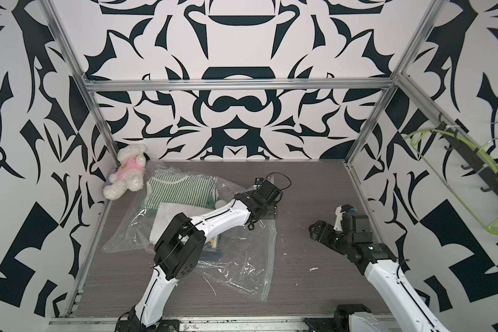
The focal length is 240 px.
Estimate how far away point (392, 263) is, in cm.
54.3
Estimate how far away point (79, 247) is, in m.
0.938
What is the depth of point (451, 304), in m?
0.723
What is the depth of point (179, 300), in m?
0.822
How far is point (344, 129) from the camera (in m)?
1.127
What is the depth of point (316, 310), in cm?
80.2
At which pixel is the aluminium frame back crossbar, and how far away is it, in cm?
(140, 83), 95.6 cm
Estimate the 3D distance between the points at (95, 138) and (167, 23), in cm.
56.9
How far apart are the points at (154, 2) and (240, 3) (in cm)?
26.6
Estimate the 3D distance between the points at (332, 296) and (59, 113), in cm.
112.7
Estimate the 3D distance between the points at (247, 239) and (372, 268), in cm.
47.1
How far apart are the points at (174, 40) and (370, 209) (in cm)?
107.4
